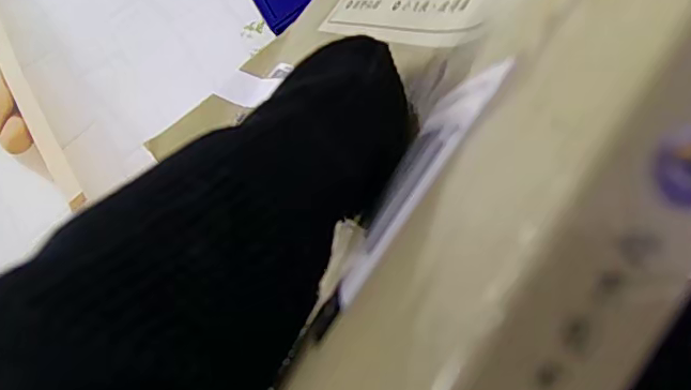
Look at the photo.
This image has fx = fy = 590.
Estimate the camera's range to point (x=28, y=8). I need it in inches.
26.6 in

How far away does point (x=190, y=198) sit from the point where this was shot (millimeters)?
71 mm

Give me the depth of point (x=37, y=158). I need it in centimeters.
57.6 cm

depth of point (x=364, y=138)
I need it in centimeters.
8.6 cm

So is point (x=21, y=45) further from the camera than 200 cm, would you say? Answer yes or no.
no

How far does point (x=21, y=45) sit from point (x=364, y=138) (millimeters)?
671 mm

